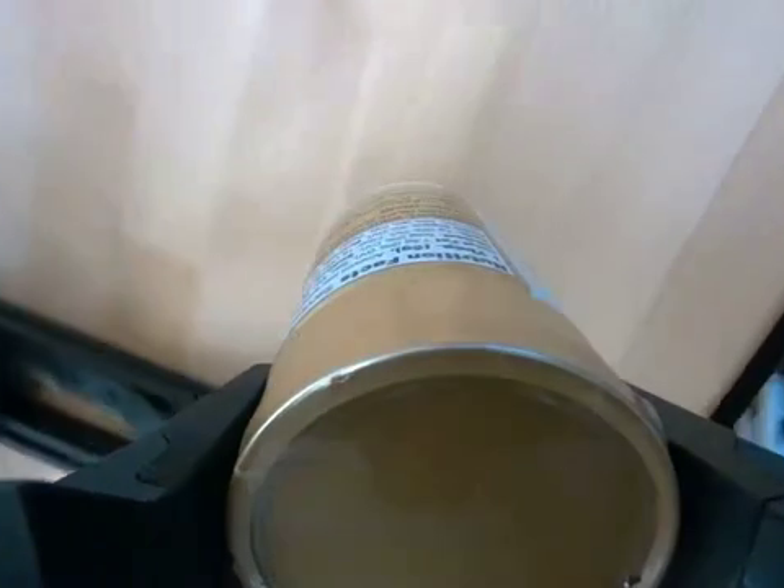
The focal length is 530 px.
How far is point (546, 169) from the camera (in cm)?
21.0
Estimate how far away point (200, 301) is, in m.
0.259
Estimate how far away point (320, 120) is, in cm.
22.0
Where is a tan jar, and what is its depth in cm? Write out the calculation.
Position in the image: (453, 410)
Opposite edges: (267, 386), (628, 386)
Size in pixels = 628 - 267 = 361 px
Physical size: about 4.8 cm
Depth = focal length * physical size / size in pixels = 530 * 4.8 / 361 = 7.0 cm
